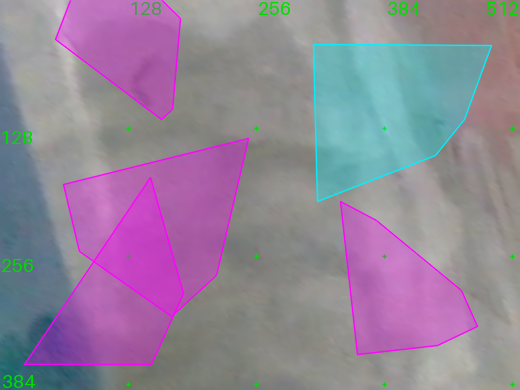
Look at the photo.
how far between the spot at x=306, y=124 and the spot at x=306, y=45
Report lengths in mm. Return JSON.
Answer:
{"answer_mm": 16}
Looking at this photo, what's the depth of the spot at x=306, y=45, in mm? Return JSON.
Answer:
{"answer_mm": 148}
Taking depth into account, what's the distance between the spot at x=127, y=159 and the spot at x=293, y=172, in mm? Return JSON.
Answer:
{"answer_mm": 33}
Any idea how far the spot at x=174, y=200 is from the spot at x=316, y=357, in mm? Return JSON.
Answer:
{"answer_mm": 43}
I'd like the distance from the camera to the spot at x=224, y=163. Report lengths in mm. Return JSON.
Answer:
{"answer_mm": 144}
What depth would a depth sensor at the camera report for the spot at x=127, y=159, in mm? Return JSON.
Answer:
{"answer_mm": 140}
